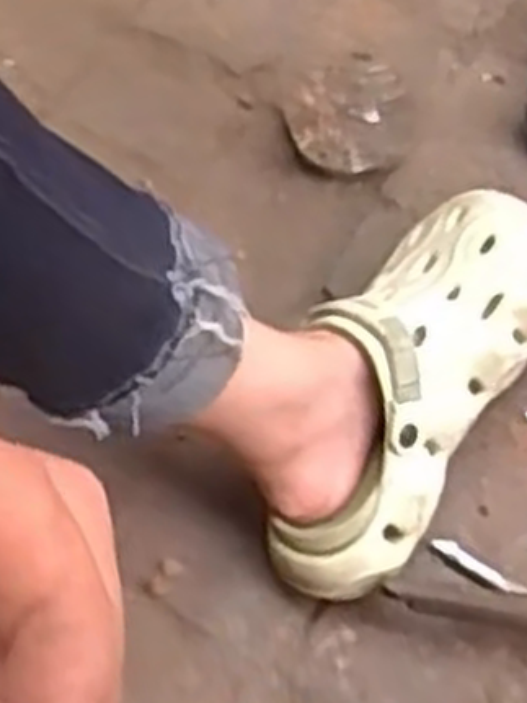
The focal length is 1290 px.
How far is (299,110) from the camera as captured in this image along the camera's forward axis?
878 millimetres

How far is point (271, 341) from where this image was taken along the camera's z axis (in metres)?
0.71

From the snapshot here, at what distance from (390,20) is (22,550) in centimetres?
81.3

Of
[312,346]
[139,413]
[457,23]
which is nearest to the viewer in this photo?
[139,413]

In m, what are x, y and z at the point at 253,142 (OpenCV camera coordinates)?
(-0.007, -0.149, 0.907)

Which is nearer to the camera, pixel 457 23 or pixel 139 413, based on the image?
pixel 139 413

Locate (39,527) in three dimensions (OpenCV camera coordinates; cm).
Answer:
(-3.1, 2.4, 17.9)

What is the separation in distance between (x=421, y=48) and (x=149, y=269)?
0.41 meters

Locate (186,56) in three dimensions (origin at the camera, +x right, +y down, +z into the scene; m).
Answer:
(-0.056, -0.216, 0.927)

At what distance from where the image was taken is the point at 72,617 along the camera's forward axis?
0.573 feet

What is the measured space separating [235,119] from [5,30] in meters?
0.19

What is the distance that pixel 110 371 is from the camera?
23.75 inches

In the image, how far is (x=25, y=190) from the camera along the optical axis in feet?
1.68

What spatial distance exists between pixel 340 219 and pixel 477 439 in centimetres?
17.8

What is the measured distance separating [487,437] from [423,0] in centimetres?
33.2

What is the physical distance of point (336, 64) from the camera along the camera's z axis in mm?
919

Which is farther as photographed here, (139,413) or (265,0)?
(265,0)

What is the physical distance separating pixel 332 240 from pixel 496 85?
0.18 m

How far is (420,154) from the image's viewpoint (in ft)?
2.95

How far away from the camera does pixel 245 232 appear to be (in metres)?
0.89

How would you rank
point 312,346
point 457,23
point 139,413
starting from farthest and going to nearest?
point 457,23, point 312,346, point 139,413

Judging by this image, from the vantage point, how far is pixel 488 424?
82.8 cm
